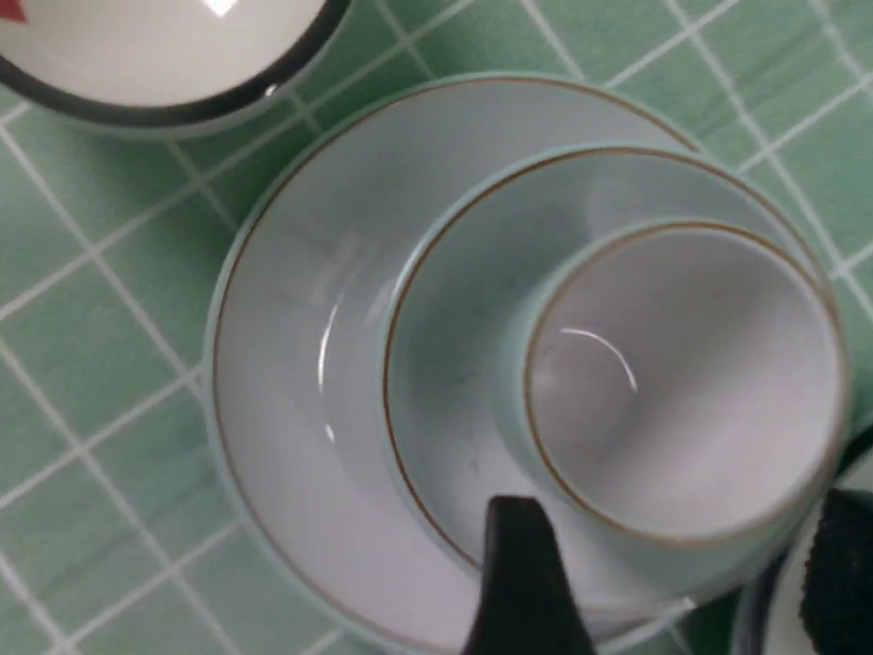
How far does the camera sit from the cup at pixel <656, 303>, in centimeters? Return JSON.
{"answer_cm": 19.3}
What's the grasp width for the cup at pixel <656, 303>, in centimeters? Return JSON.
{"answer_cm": 7.3}
